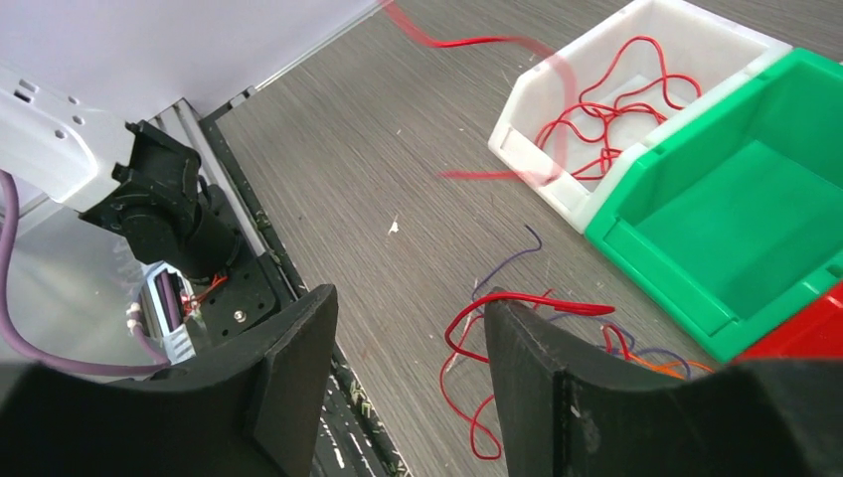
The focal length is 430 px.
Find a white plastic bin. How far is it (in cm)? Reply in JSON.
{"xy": [718, 52], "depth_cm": 32.7}
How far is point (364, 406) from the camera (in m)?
0.332
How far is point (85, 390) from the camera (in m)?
0.041
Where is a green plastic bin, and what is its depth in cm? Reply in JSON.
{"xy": [715, 226], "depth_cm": 32.2}
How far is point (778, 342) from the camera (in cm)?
23.2
